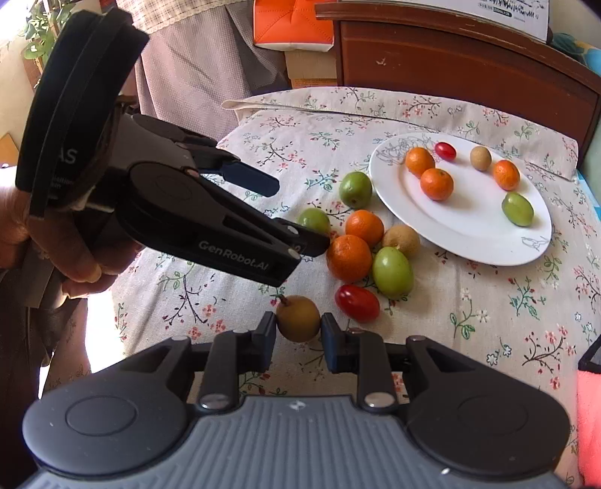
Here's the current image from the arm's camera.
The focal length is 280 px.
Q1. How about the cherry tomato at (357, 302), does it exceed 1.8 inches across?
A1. no

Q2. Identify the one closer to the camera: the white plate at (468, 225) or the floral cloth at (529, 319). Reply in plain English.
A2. The floral cloth, I think.

